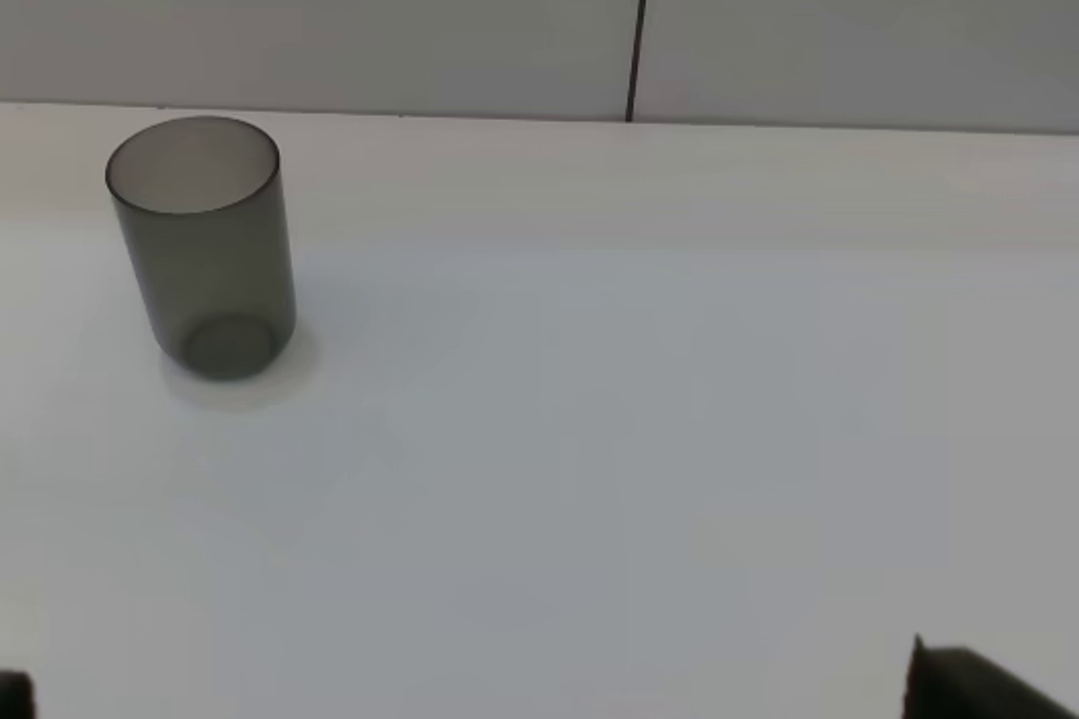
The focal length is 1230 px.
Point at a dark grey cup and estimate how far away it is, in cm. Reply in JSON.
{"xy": [195, 183], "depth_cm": 50.8}
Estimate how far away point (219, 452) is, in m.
0.491
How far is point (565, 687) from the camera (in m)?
0.419
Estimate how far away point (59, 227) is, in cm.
58.9
